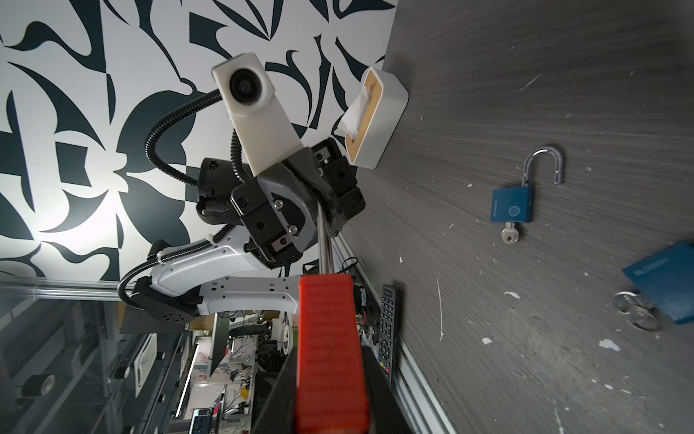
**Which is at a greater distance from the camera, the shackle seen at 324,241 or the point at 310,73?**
The point at 310,73

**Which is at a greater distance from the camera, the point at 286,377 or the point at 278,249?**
The point at 278,249

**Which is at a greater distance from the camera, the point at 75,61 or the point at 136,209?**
The point at 136,209

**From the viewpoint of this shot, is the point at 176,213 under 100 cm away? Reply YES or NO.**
YES

